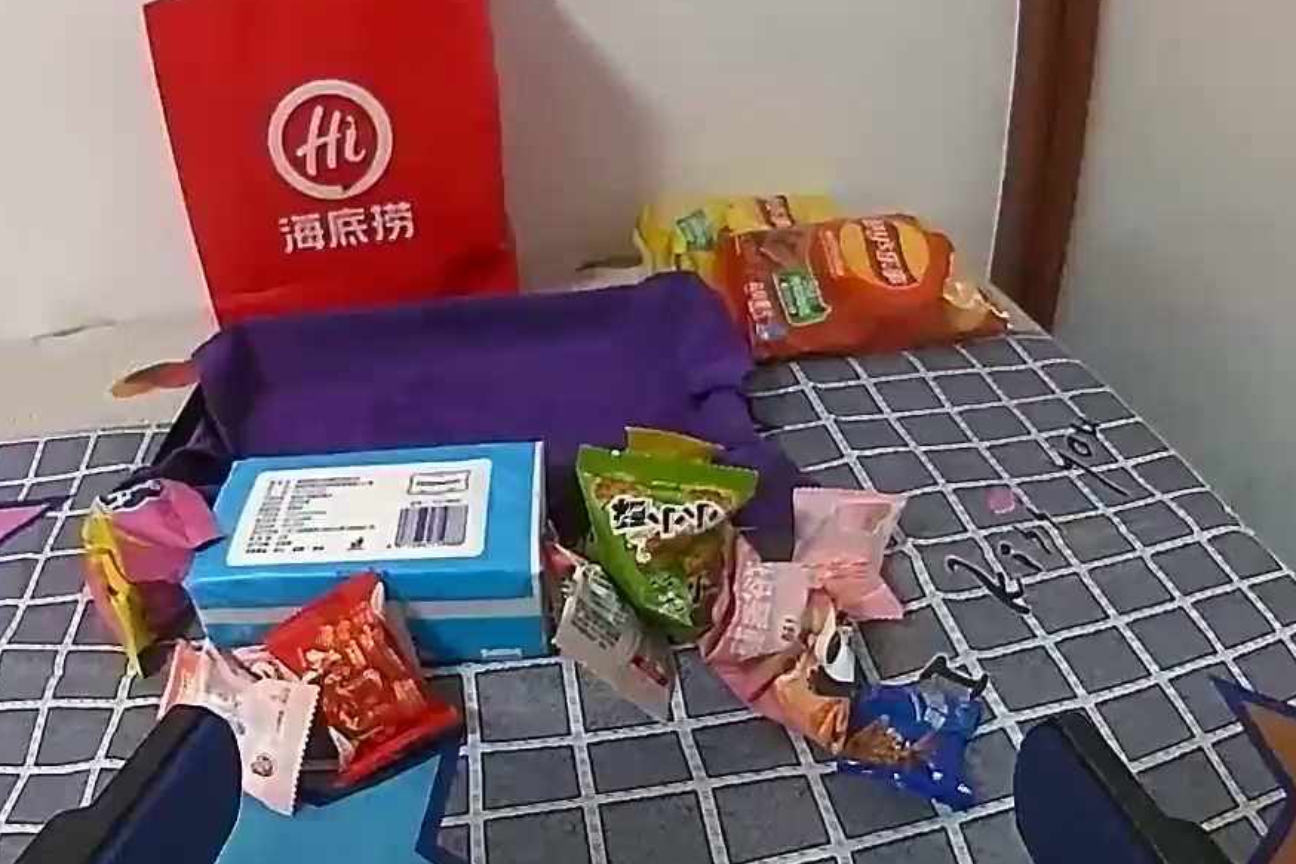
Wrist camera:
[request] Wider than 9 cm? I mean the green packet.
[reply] no
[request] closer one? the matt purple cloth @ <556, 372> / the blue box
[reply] the blue box
